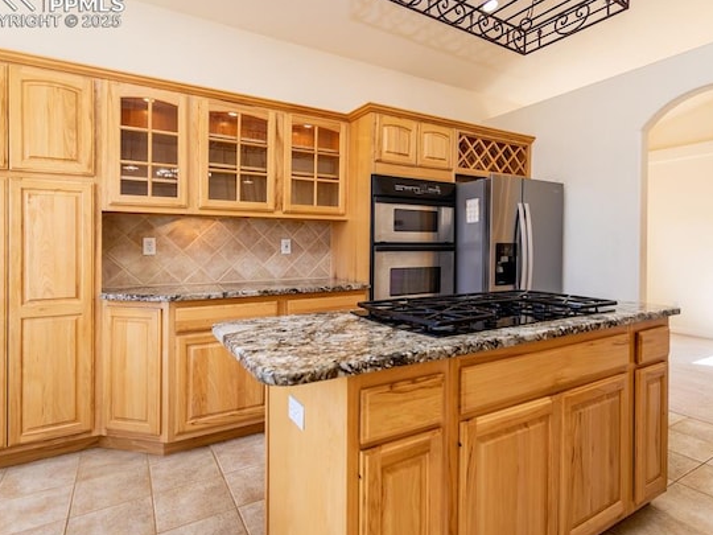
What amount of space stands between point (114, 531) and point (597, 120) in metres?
4.13

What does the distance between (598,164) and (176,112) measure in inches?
128

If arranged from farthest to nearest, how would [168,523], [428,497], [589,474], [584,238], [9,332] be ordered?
[584,238]
[9,332]
[168,523]
[589,474]
[428,497]

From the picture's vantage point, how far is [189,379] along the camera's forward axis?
2.51 meters

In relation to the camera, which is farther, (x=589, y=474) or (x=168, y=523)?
(x=168, y=523)

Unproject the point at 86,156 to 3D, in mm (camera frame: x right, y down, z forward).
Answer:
(-1541, -638, 2450)

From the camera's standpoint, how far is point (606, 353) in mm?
1558

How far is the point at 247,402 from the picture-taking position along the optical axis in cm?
268

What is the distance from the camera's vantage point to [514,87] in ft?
14.1

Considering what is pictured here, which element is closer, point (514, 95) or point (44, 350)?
point (44, 350)

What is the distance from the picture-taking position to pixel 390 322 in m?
1.46

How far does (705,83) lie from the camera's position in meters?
2.65

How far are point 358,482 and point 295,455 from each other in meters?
0.33

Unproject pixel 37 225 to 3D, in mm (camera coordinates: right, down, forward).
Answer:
(-1735, -232, 2356)

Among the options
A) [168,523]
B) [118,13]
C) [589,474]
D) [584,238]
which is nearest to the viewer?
[589,474]

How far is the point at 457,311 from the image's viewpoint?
1.50m

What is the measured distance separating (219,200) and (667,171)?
633 cm

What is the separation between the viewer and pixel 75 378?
2469mm

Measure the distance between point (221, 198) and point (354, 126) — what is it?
117 centimetres

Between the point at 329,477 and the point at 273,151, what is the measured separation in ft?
7.75

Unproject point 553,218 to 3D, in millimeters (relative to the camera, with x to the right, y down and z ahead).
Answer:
(1753, -434, 3528)

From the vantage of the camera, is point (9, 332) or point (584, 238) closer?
point (9, 332)

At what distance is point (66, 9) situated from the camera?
271cm
